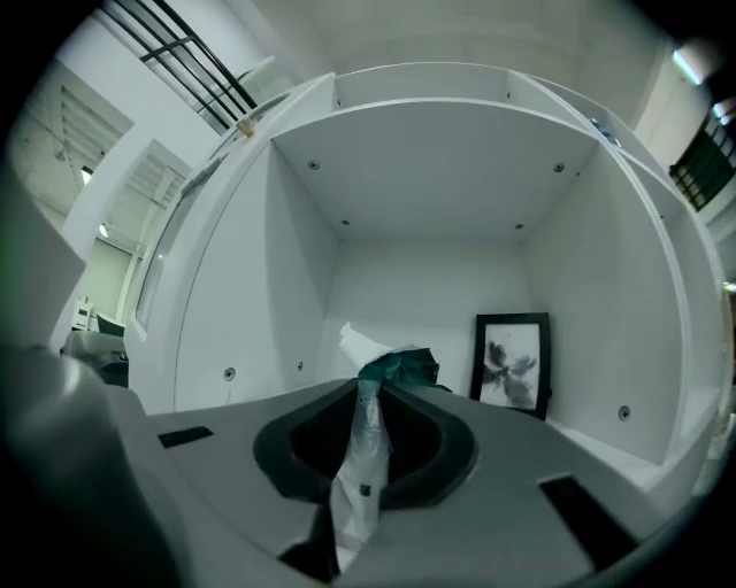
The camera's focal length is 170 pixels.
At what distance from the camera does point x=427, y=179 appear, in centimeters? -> 19.6 cm
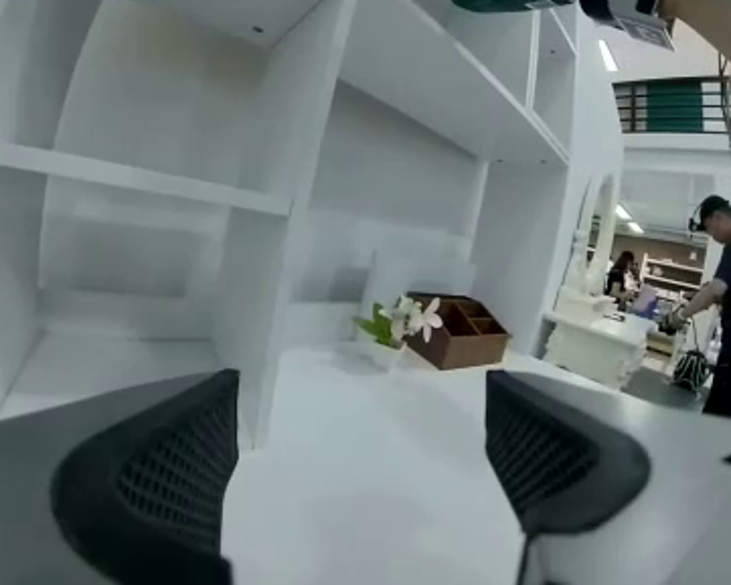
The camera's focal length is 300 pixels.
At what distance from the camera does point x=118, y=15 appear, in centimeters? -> 25.7 cm
